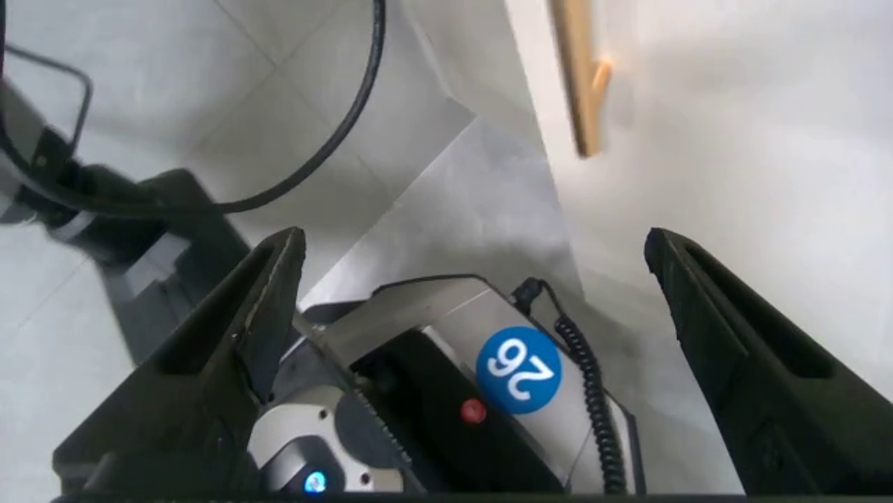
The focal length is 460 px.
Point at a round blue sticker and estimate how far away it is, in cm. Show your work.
Position in the image: (519, 361)
Opposite edges: (518, 327), (518, 414)
Apparent span = 414 - 327 = 87 px
Actual span ≈ 13.3 cm
Distance from the camera = focal length × actual span / apparent span = 460 × 13.3 / 87 = 70.3 cm
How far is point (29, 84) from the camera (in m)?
0.511
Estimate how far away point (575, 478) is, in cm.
66.7
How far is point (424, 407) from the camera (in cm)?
72.4
